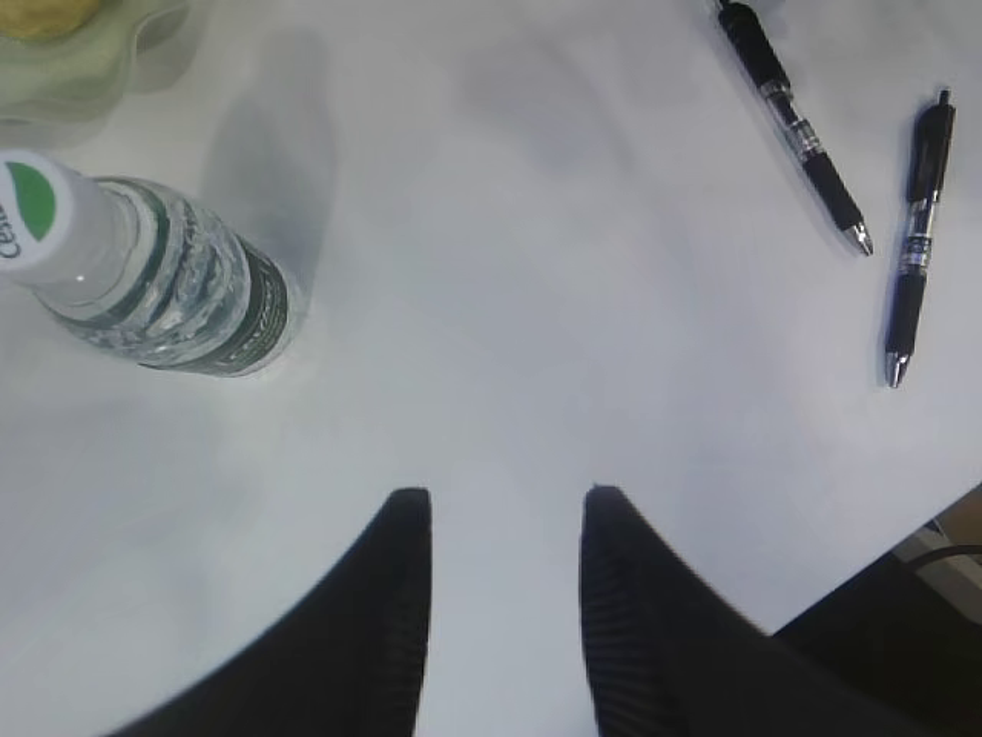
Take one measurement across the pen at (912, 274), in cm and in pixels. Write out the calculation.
Real size ~ 14.0 cm
Edges: (897, 386), (937, 102)
Apparent size = sqrt((937 - 897)**2 + (386 - 102)**2) = 287 px
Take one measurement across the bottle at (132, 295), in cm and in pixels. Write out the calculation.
Real size ~ 5.9 cm
Edges: (117, 355), (160, 186)
Apparent size = sqrt((160 - 117)**2 + (355 - 186)**2) = 174 px
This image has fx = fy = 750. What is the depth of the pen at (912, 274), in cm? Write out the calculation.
Depth = focal length * real size / apparent size = 750 * 14.0 / 287 = 36.6 cm
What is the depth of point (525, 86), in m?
0.38
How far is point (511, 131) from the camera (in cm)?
37.5
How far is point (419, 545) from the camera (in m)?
0.10
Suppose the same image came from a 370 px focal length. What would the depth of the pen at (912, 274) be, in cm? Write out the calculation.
Depth = focal length * real size / apparent size = 370 * 14.0 / 287 = 18.0 cm
